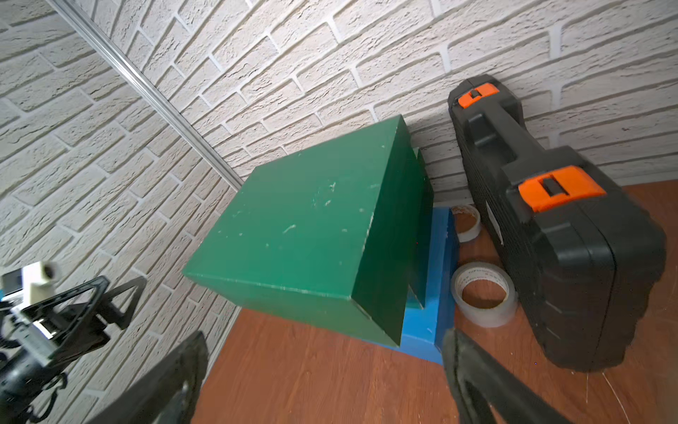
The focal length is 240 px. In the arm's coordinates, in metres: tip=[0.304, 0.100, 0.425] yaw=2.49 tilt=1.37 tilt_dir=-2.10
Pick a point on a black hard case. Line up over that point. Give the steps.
Black hard case: at (582, 255)
Going straight down, the gripper lands: below the image
Gap right in the image: about 0.146 m
Gap up in the image: about 0.082 m
Image right, in the arm's axes = (cos(yaw), sin(yaw)) = (cos(2.49), sin(2.49)) = (-0.795, 0.606)
Image up, in the arm's axes = (-sin(yaw), cos(yaw)) = (-0.606, -0.795)
Move = gap right * image right + gap up * image up = 0.146 * (-0.795, 0.606) + 0.082 * (-0.606, -0.795) = (-0.166, 0.023) m
Goal = tip + move = (0.304, 0.100) + (-0.166, 0.023) = (0.138, 0.123) m
Length of the move = sqrt((-0.166)^2 + 0.023^2) = 0.168 m
Already lined up (within 0.02 m)? 0.168 >= 0.02, so no
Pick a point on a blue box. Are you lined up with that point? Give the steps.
Blue box: at (427, 323)
Going straight down, the gripper lands: below the image
Gap right in the image: about -0.011 m
Gap up in the image: about 0.136 m
Image right, in the arm's axes = (cos(yaw), sin(yaw)) = (cos(2.49), sin(2.49)) = (-0.795, 0.606)
Image up, in the arm's axes = (-sin(yaw), cos(yaw)) = (-0.606, -0.795)
Move = gap right * image right + gap up * image up = -0.011 * (-0.795, 0.606) + 0.136 * (-0.606, -0.795) = (-0.074, -0.115) m
Goal = tip + move = (0.304, 0.100) + (-0.074, -0.115) = (0.230, -0.015) m
Length of the move = sqrt((-0.074)^2 + (-0.115)^2) = 0.137 m
Lined up (within 0.02 m)? 0.137 >= 0.02, so no
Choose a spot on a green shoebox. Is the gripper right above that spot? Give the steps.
Green shoebox: at (307, 252)
Going straight down, the gripper lands: below the image
Gap right in the image: about -0.072 m
Gap up in the image: about 0.125 m
Image right, in the arm's axes = (cos(yaw), sin(yaw)) = (cos(2.49), sin(2.49)) = (-0.795, 0.606)
Image up, in the arm's axes = (-sin(yaw), cos(yaw)) = (-0.606, -0.795)
Move = gap right * image right + gap up * image up = -0.072 * (-0.795, 0.606) + 0.125 * (-0.606, -0.795) = (-0.019, -0.143) m
Goal = tip + move = (0.304, 0.100) + (-0.019, -0.143) = (0.285, -0.043) m
Length of the move = sqrt((-0.019)^2 + (-0.143)^2) = 0.144 m
Lined up (within 0.02 m)? 0.144 >= 0.02, so no
